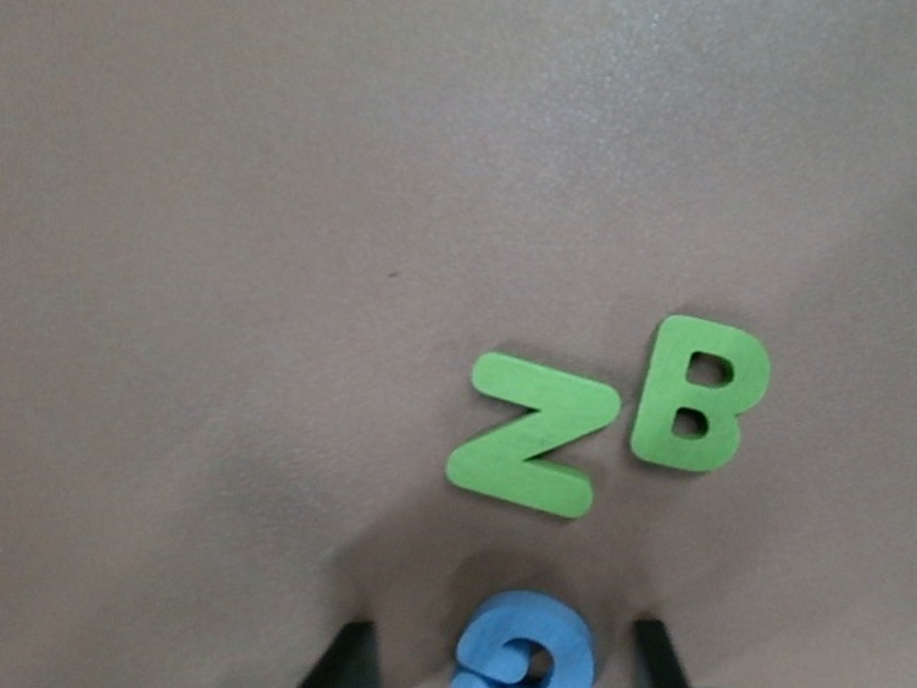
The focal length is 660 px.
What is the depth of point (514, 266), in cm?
13.9
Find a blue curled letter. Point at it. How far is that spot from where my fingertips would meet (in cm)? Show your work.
Where the fingertips would meet: pixel (503, 648), depth ≈ 16.4 cm
Blue curled letter: pixel (522, 666), depth ≈ 14.3 cm
Forward = object depth − fingertip depth = 14.3 − 16.4 = -2.1 cm
Right of the fingertips ≈ 0.6 cm
Down from the fingertips ≈ -0.4 cm
Distance = √(forward² + right² + down²) = √((-2.1)² + 0.6² + (-0.4)²) = 2.2 cm
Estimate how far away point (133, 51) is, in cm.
13.3
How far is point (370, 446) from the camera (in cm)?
14.5
